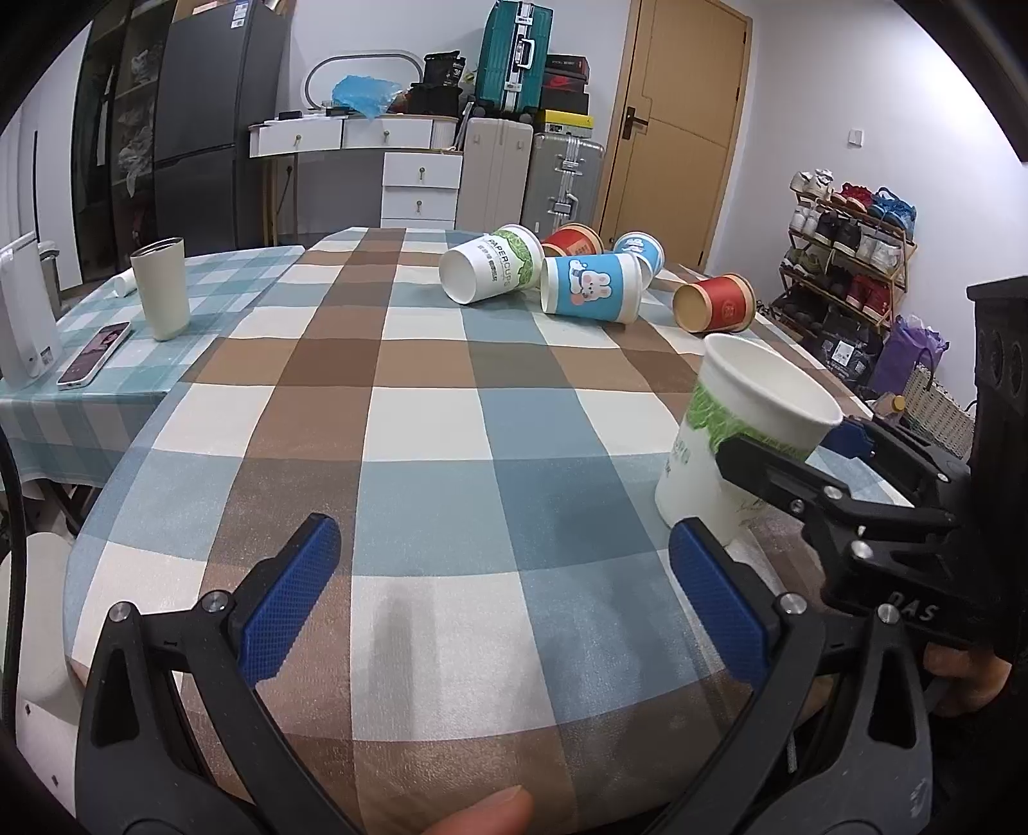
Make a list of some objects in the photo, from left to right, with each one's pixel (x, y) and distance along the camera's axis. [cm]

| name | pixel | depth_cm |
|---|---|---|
| blue plastic bag | [371, 97] | 128.8 |
| silver suitcase | [496, 152] | 150.7 |
| silver suitcase | [563, 178] | 160.6 |
| red paper cup | [569, 239] | 41.7 |
| blue paper cup | [608, 287] | 33.5 |
| blue paper cup | [644, 245] | 47.0 |
| red paper cup | [726, 302] | 37.4 |

